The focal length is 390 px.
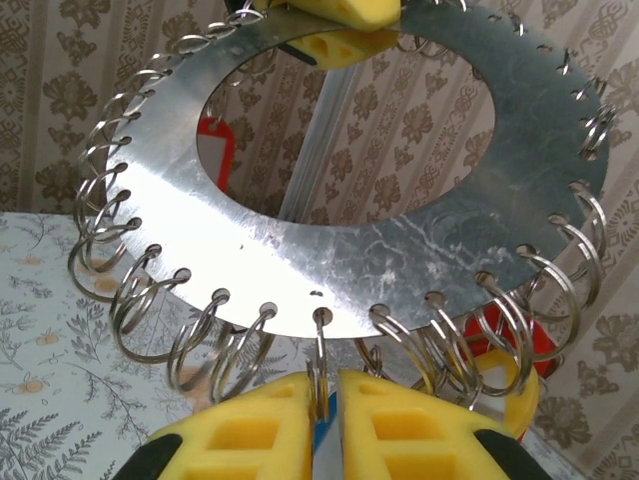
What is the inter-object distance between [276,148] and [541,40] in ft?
2.45

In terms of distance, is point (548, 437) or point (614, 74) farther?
point (548, 437)

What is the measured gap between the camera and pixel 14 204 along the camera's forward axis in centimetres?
60.3

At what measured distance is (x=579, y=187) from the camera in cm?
8.8

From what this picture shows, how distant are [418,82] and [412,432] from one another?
71.8cm

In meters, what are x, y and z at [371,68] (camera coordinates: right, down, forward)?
(0.099, -0.344, 0.781)

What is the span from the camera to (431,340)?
0.08m

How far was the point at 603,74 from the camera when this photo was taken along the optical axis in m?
0.49

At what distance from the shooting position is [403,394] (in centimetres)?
7.5

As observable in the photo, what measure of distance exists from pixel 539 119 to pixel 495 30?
43mm

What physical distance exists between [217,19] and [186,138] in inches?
25.22

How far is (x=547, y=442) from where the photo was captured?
1.712 ft

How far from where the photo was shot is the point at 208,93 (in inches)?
4.85

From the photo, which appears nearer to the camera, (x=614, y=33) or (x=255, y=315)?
(x=255, y=315)

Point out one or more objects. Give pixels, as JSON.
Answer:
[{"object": "keyring", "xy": [399, 260]}]

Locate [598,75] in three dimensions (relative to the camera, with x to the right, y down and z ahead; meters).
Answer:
(0.352, -0.209, 0.491)

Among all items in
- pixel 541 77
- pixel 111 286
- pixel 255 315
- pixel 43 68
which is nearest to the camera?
pixel 255 315

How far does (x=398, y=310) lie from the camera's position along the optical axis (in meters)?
0.08
